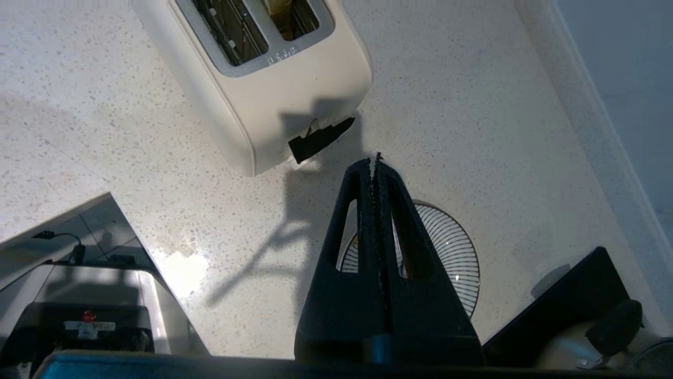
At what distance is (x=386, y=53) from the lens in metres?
0.446

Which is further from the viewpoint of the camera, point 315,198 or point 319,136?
point 315,198

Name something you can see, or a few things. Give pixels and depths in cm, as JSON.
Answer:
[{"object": "toaster", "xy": [263, 78], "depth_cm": 23.1}]

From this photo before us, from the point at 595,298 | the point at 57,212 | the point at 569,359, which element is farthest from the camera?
the point at 595,298

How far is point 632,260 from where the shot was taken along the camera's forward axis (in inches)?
21.39

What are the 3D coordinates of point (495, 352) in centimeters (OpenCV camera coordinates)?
(20.7, 21.4, 45.3)

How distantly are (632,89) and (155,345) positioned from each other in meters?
1.065

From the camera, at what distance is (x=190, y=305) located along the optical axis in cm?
35.6

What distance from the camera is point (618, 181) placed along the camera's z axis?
51.5cm

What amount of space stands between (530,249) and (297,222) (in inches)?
13.36

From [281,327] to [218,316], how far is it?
6.8 centimetres

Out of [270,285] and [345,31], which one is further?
[270,285]

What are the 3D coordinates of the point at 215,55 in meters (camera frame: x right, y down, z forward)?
(-0.082, -0.089, 0.226)

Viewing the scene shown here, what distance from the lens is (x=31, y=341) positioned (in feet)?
2.560

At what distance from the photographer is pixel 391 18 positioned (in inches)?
17.77

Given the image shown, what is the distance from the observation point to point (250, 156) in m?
0.251

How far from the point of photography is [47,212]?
0.323 meters

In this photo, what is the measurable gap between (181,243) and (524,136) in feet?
1.569
